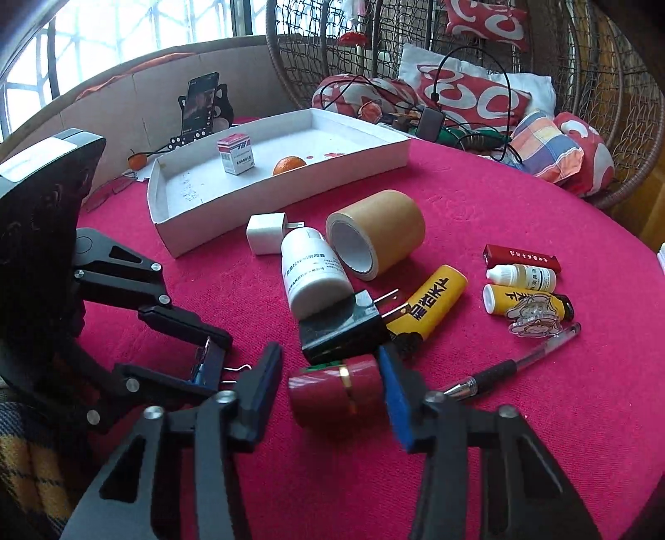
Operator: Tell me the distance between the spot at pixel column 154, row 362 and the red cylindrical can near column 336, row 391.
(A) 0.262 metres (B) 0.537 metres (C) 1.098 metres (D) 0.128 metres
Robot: (D)
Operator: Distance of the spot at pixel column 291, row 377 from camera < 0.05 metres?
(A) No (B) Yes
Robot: (A)
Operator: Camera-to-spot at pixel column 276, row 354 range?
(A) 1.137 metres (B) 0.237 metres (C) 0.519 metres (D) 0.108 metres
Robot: (D)
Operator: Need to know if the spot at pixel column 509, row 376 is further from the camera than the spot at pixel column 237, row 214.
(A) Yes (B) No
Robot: (B)
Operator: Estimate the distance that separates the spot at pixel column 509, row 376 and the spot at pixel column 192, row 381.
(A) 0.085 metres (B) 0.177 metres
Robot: (B)
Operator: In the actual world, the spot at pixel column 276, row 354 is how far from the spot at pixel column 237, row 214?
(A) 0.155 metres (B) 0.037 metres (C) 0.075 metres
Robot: (A)
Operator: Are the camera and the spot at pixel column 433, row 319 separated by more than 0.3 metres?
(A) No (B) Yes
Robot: (A)
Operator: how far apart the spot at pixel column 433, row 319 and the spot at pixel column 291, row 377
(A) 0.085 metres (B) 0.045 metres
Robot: (A)
